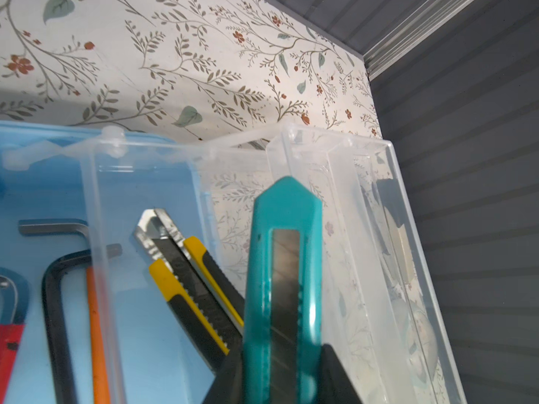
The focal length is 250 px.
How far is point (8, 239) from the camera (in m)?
0.152
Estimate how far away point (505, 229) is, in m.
0.411
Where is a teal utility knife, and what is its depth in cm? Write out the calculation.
Location: (283, 305)
Endpoints: (244, 308), (321, 308)
Apparent span = 321 - 244 = 77 px
Real span: about 2.5 cm
Depth = focal length * real span / apparent span = 250 * 2.5 / 77 = 8.1 cm
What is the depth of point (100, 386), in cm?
15.7
